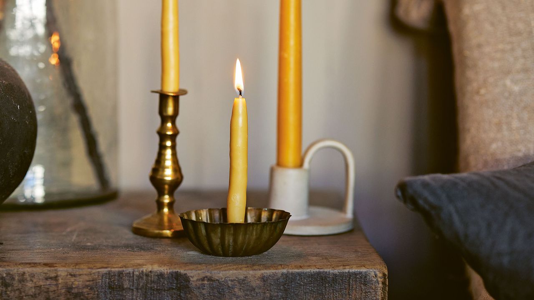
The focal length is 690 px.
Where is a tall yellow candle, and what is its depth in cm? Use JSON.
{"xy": [238, 155], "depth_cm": 54.6}
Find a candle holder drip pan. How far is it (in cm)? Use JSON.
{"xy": [234, 233], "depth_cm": 53.0}
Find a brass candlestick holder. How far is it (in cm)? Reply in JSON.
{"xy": [165, 173], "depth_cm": 63.1}
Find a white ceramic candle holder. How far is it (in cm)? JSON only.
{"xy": [299, 191], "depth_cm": 66.0}
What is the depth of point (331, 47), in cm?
87.9
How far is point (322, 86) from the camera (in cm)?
88.4
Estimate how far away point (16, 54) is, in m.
0.736
